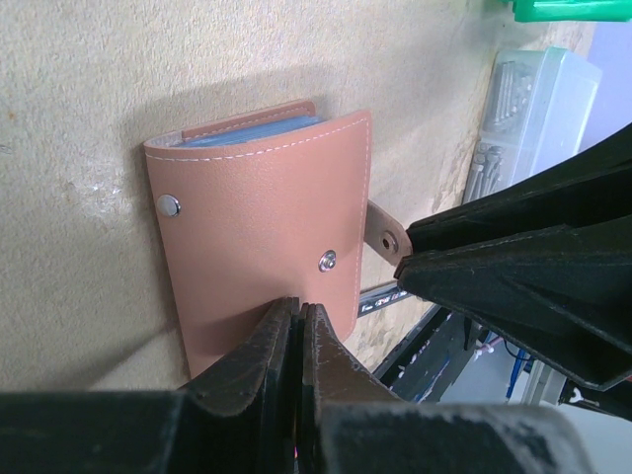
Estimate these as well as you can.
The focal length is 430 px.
<question>Camera view: the card holder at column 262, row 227 left or right of the gripper?</question>
<answer>To line up with the card holder, the gripper must shift left.</answer>
<question>Depth to the card holder, please.</question>
<answer>The camera depth at the card holder is 5.0 inches.</answer>
